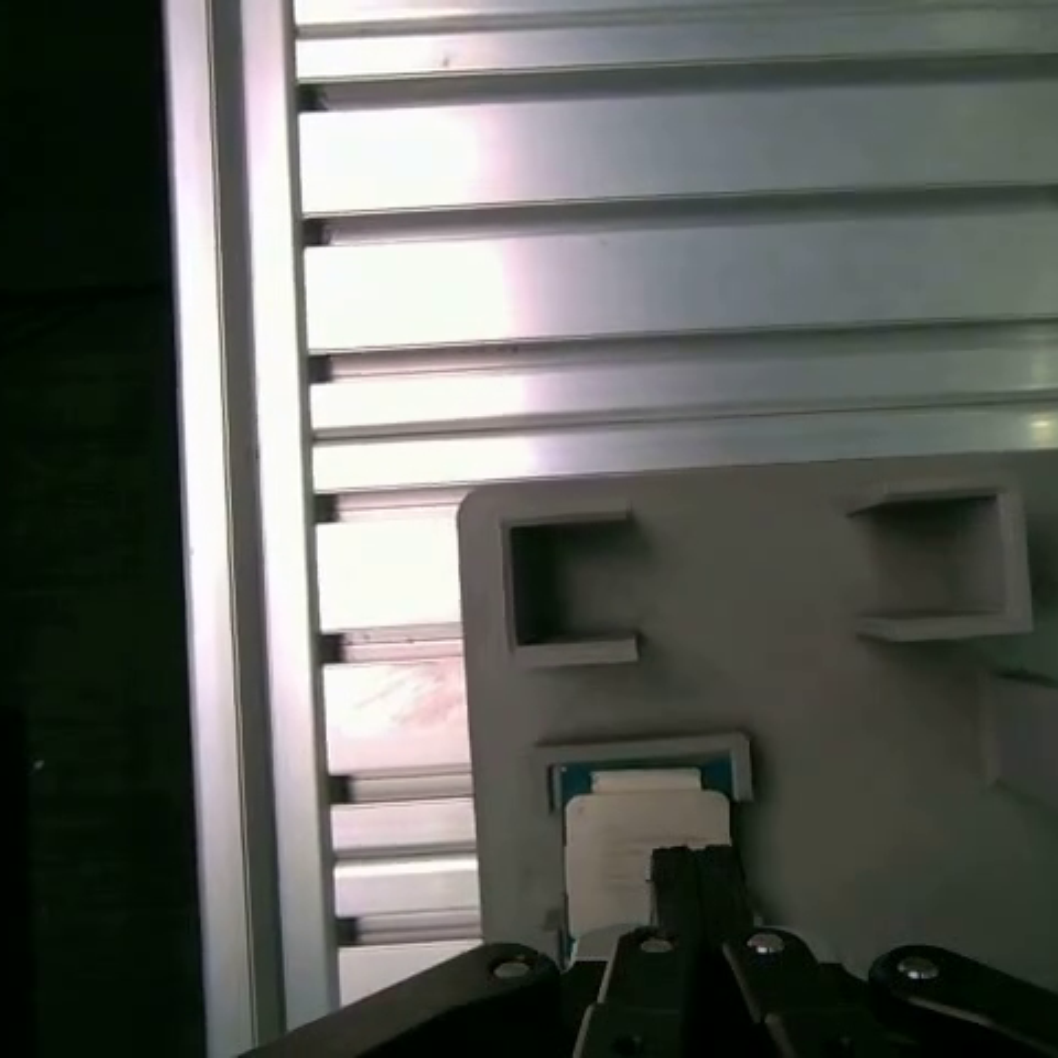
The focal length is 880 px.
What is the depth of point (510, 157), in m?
0.251
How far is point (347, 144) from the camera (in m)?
0.251
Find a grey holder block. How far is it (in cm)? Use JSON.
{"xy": [948, 538], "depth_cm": 23.9}
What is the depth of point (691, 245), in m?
0.251
